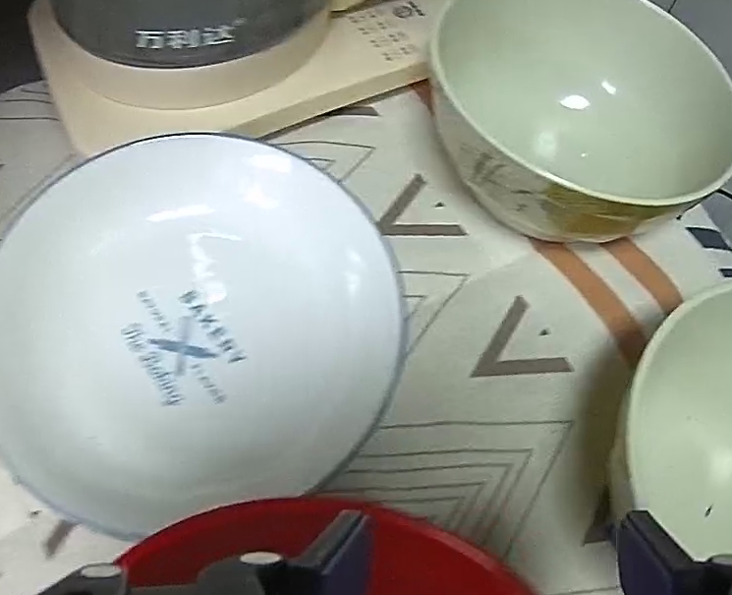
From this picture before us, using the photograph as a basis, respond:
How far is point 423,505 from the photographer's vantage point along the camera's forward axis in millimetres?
281

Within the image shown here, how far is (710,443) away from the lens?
0.30m

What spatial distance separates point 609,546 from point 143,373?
0.21 meters

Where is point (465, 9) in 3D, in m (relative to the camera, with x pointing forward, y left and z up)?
(0.332, -0.043, 0.139)

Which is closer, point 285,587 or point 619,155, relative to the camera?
point 285,587

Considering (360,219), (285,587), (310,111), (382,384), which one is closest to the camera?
(285,587)

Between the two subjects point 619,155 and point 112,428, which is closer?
point 112,428

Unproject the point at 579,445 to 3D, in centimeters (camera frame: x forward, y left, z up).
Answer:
(30.1, -9.1, -6.3)

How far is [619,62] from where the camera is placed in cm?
36.1

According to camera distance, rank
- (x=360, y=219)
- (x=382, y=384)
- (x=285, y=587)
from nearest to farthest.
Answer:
(x=285, y=587), (x=382, y=384), (x=360, y=219)

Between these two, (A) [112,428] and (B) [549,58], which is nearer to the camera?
(A) [112,428]

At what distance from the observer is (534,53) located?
367 mm

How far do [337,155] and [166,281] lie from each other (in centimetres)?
10.7

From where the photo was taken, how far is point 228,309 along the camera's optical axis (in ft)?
1.03

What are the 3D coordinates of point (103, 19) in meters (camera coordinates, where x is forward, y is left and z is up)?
(0.290, 0.118, 0.121)

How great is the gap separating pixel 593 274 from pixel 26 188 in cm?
28.4

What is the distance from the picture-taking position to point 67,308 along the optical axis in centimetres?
30.0

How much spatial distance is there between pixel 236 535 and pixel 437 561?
5.9 cm

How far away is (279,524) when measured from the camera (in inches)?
7.90

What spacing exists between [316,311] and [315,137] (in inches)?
3.93

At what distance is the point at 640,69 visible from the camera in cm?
35.7

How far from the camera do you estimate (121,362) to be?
298 millimetres

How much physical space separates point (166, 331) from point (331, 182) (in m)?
0.10
